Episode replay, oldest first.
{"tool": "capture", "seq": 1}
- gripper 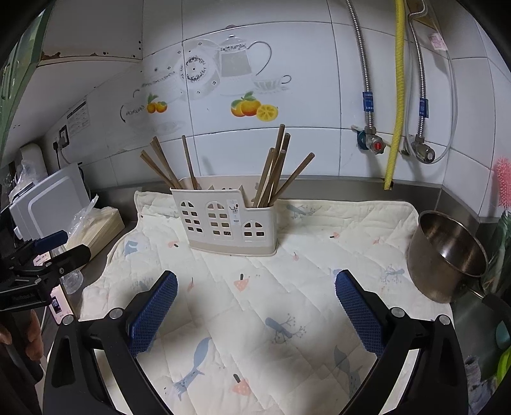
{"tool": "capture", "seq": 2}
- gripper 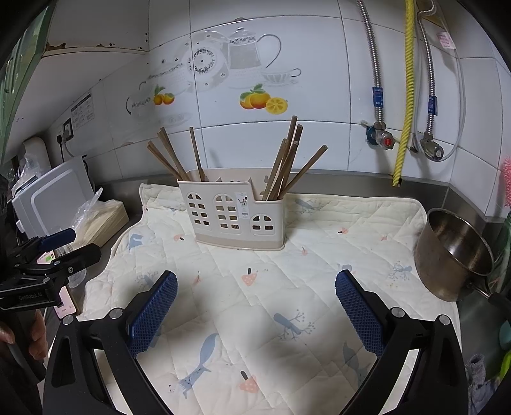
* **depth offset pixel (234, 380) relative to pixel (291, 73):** -13.6 centimetres.
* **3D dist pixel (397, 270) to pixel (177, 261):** 42.3 centimetres.
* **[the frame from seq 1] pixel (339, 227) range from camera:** 41.3 centimetres.
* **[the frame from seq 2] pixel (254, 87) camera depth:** 34.2 centimetres.
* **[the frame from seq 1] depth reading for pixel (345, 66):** 28.0 centimetres.
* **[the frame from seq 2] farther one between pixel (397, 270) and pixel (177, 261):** Pixel (177, 261).
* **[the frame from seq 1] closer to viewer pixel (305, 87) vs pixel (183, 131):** Pixel (305, 87).
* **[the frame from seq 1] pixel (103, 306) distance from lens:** 26.7 centimetres.
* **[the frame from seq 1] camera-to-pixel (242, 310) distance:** 27.5 centimetres.
